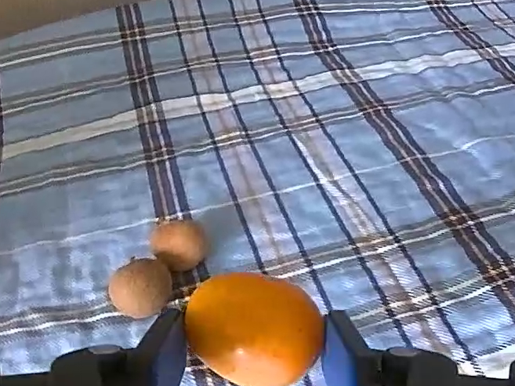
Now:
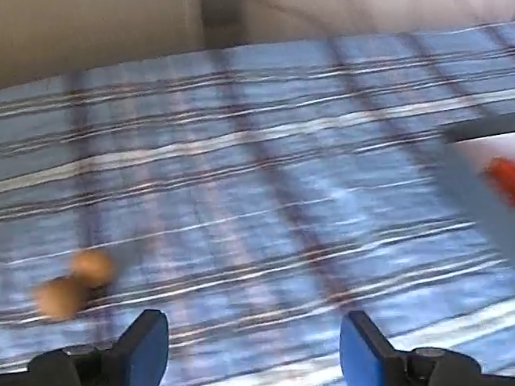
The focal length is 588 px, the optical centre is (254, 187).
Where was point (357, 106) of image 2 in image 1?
[460, 43]
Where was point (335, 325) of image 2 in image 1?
[496, 311]
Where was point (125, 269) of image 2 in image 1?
[221, 244]
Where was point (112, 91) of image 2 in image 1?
[175, 25]
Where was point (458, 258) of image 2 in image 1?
out of view
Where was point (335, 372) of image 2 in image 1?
hidden
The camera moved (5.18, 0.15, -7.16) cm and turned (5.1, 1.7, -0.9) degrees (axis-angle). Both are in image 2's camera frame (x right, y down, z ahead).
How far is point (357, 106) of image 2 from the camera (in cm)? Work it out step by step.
Same point in image 1: (460, 43)
Lens distortion: too large to triangulate
Depth by eye: about 47.6 cm
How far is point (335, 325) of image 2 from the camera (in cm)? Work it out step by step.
Same point in image 1: (496, 311)
Lens distortion: too large to triangulate
Depth by eye: about 29.0 cm
